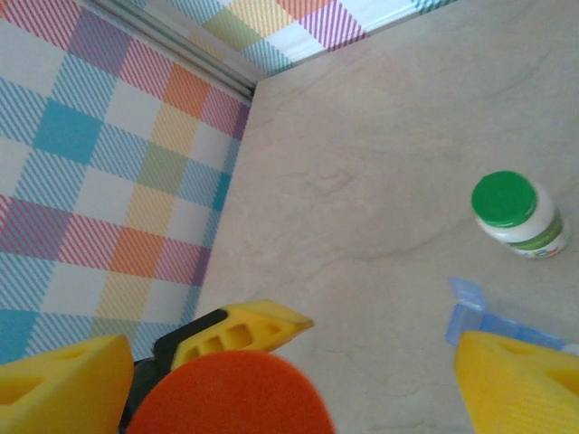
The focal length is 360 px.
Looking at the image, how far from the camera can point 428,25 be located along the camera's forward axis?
1.572 feet

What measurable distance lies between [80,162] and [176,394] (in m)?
0.653

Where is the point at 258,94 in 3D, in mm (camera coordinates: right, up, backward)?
(-58, 267, -764)

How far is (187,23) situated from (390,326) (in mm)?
633

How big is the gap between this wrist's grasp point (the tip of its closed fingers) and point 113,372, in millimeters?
44

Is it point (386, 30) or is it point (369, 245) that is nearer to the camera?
point (369, 245)

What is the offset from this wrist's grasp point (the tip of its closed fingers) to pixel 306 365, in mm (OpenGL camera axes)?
(26, -161, -378)

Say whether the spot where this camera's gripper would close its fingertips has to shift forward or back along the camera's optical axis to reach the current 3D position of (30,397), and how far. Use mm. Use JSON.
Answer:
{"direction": "back", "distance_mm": 30}

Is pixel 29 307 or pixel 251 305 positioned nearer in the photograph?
pixel 251 305

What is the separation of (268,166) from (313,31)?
24.4 centimetres

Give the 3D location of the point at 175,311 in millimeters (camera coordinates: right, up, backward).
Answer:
(-233, -199, -756)

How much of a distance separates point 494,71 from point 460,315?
271 mm

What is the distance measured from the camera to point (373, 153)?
48.8 cm

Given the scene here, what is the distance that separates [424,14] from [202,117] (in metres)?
0.477

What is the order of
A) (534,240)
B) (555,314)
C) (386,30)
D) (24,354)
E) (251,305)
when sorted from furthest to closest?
(24,354) > (386,30) > (555,314) > (534,240) > (251,305)

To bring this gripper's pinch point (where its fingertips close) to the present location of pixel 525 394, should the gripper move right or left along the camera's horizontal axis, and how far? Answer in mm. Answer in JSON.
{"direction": "right", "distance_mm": 44}

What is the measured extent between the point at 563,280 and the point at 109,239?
671 millimetres

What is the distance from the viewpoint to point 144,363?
16.3cm

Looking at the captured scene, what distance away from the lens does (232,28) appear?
64.7 cm

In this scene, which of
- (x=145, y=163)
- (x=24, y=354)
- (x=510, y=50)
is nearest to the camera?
(x=510, y=50)

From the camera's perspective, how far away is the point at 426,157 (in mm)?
426

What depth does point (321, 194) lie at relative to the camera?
53.9cm

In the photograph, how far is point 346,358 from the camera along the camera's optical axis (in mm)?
429

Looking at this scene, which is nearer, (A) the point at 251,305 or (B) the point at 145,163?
(A) the point at 251,305

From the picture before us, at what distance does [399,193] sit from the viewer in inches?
17.31

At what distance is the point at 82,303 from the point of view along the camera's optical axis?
25.05 inches

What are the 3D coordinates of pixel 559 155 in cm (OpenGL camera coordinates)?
(25.4, 5.8, -32.6)
